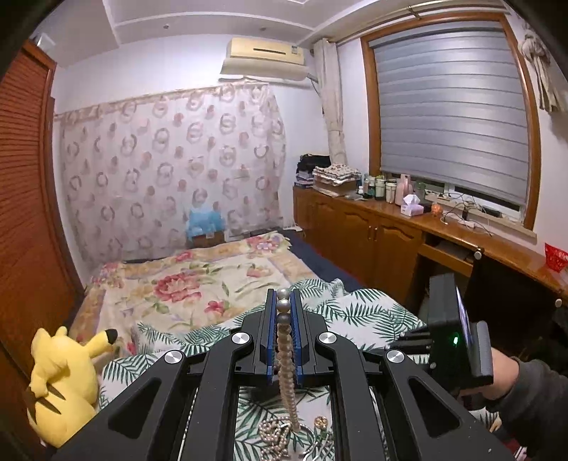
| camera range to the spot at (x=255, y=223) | 89.6 inches |
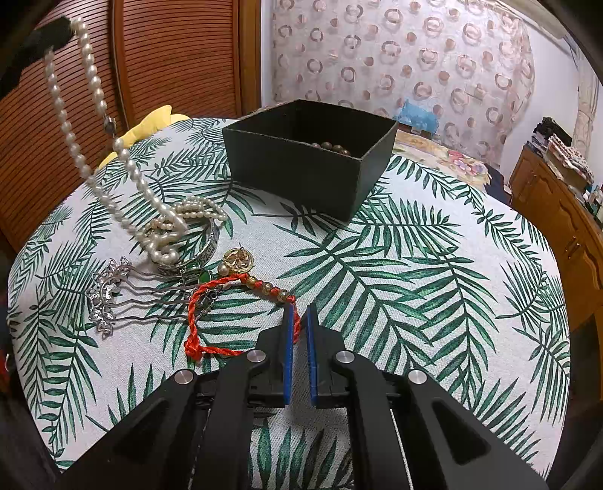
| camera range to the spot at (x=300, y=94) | 72.4 inches |
